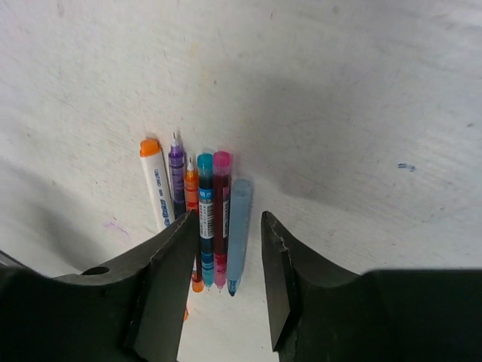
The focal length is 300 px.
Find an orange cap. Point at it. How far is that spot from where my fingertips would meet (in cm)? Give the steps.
Where the fingertips would meet: pixel (228, 218), depth ≈ 14.9 cm
Orange cap: pixel (149, 145), depth ≈ 17.7 cm
Ahead = object depth - fingertip depth = 17.7 - 14.9 = 2.8 cm
Right of the fingertips ≈ -4.9 cm
Down from the fingertips ≈ -4.1 cm
Total distance = √(ahead² + right² + down²) = √(2.8² + (-4.9)² + (-4.1)²) = 7.0 cm
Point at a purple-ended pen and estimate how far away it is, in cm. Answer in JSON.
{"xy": [176, 154], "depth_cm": 17.2}
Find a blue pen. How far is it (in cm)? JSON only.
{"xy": [242, 191], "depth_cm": 16.7}
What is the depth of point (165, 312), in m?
0.090
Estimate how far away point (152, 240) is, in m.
0.105
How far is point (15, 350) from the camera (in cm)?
3.5
